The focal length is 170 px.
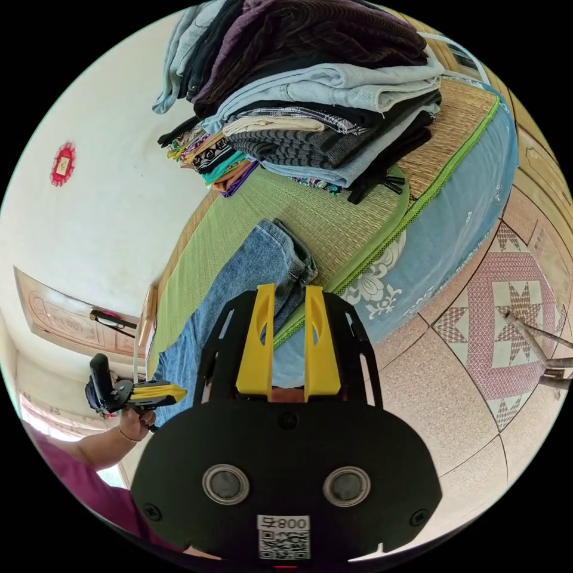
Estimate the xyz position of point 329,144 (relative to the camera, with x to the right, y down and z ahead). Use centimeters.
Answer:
(4.8, -17.6, 15.3)

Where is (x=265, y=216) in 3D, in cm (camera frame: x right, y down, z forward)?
(-6.1, -19.0, 40.3)

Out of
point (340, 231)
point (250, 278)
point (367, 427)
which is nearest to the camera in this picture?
point (367, 427)

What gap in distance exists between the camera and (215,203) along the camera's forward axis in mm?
762

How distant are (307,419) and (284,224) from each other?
0.350m

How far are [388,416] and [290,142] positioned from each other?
0.327 metres

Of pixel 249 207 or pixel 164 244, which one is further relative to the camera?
pixel 164 244

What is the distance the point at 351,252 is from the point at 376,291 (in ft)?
0.209

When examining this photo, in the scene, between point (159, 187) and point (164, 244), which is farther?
point (164, 244)

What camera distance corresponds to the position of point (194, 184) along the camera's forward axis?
90.9cm

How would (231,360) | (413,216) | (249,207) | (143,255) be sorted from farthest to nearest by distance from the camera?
(143,255) → (249,207) → (413,216) → (231,360)

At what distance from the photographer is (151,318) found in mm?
942

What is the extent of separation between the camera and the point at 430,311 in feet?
1.997

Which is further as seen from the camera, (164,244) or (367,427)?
(164,244)

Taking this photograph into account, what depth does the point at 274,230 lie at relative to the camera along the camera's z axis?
31.5cm

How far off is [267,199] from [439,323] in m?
0.856

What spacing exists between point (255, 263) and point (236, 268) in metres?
0.067

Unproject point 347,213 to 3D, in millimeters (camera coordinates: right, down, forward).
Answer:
(94, -125, 242)

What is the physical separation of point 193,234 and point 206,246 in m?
0.325

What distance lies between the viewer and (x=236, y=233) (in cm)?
48.1

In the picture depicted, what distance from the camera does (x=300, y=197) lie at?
1.097 ft

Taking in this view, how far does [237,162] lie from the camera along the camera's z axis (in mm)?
549

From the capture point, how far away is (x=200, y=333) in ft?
1.337
